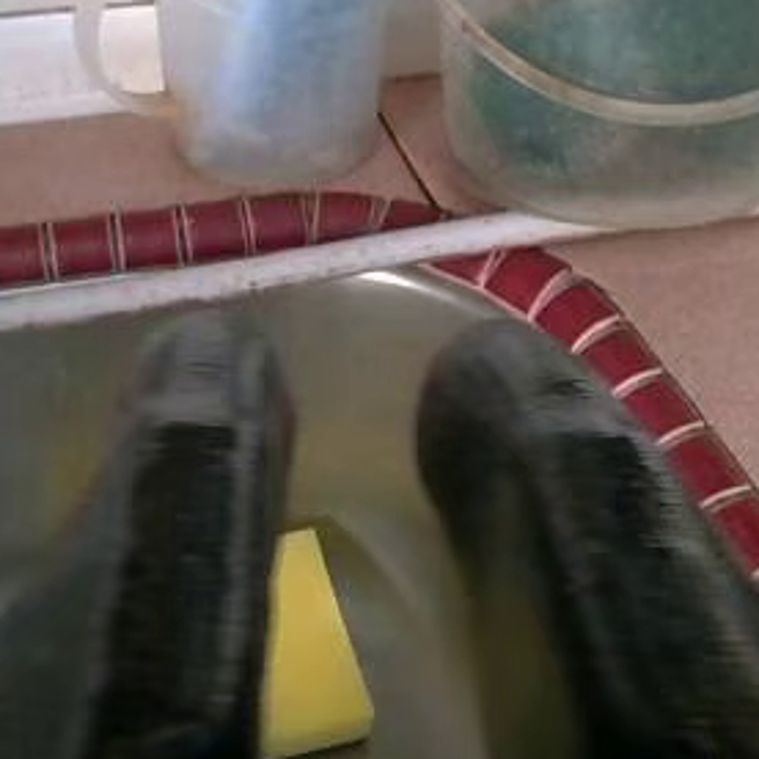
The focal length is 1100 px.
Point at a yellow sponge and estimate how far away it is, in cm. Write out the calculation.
Location: (314, 694)
Edge pixels: (319, 548), (319, 749)
Size in pixels = 749 - 548 = 201 px
Real size ≈ 6.4 cm
Depth = focal length · real size / size in pixels = 1100 · 6.4 / 201 = 35.0 cm
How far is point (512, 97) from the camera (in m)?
0.286
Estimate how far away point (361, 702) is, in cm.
34.5
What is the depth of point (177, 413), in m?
0.076
